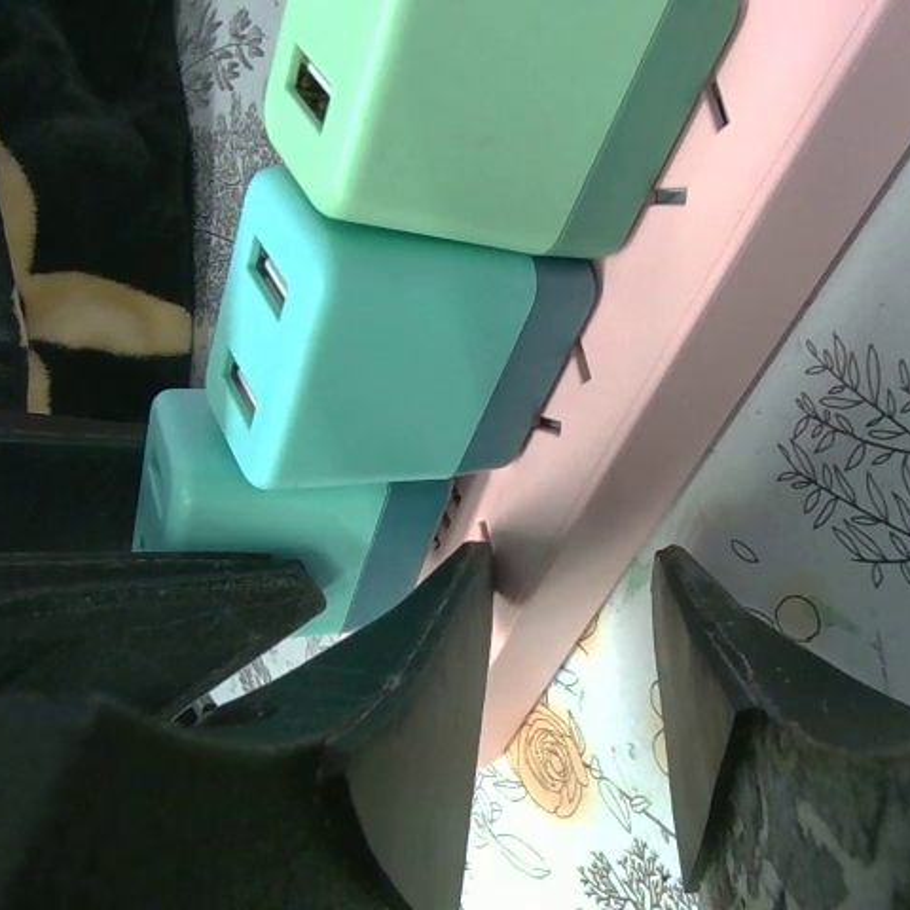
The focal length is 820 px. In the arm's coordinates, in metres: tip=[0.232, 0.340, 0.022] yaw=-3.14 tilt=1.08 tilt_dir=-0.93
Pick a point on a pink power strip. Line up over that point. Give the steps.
Pink power strip: at (753, 247)
Going straight down, the gripper lands at: (574, 565)
Error right in the picture ≈ 0.043 m
Error up in the picture ≈ 0.050 m
Picture right, in the arm's axes = (cos(yaw), sin(yaw)) = (cos(-3.14), sin(-3.14)) = (-1.000, -0.002)
Picture up, in the arm's axes = (-sin(yaw), cos(yaw)) = (0.002, -1.000)
Move = error right × picture right + error up × picture up = 0.043 × (-1.000, -0.002) + 0.050 × (0.002, -1.000) = (-0.043, -0.050) m
New position = tip + move = (0.232, 0.340) + (-0.043, -0.050) = (0.189, 0.290) m
Distance to move = √((-0.043)² + (-0.050)²) = 0.066 m
Already lined up (within 0.02 m)? 0.066 ≥ 0.02, so no
